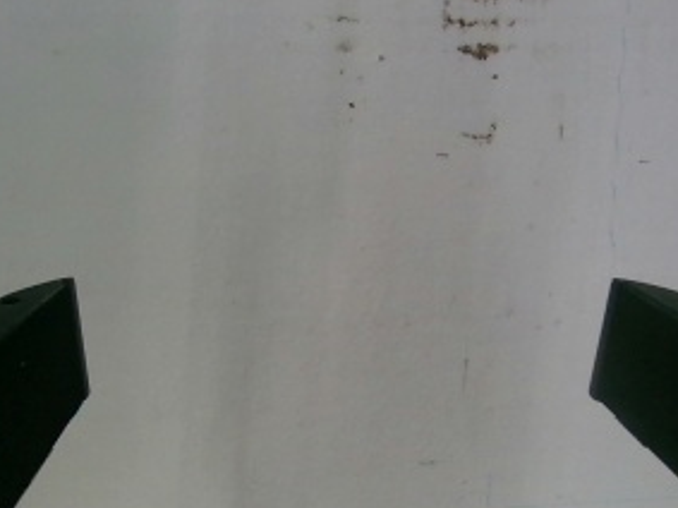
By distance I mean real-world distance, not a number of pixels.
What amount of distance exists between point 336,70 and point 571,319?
141 millimetres

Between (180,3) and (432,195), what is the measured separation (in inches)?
4.73

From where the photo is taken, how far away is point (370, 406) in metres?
0.212

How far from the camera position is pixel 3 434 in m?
0.066

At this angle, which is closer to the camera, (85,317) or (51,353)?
(51,353)

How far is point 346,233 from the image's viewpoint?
20.7 cm

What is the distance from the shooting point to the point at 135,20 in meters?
0.187

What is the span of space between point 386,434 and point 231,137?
0.439 ft

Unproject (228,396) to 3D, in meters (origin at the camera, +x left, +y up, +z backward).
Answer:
(0.043, -0.056, -0.200)

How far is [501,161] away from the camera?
0.218 metres

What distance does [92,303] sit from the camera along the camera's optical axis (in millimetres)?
189

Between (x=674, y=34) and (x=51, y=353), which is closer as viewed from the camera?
(x=51, y=353)

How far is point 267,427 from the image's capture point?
0.204 meters

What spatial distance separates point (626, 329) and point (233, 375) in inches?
5.69

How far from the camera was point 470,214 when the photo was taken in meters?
0.216

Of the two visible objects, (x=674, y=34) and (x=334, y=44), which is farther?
(x=674, y=34)

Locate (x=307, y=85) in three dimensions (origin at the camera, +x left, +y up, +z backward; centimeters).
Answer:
(1.2, 6.5, -20.0)

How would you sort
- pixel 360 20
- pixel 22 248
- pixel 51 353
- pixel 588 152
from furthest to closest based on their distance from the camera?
pixel 588 152 → pixel 360 20 → pixel 22 248 → pixel 51 353

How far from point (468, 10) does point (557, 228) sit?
3.72 inches

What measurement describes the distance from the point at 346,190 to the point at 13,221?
0.413ft

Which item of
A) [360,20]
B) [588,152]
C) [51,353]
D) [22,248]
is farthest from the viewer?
[588,152]

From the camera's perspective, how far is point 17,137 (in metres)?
0.181

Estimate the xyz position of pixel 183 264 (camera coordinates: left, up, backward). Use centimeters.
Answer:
(6.0, -0.4, -19.5)
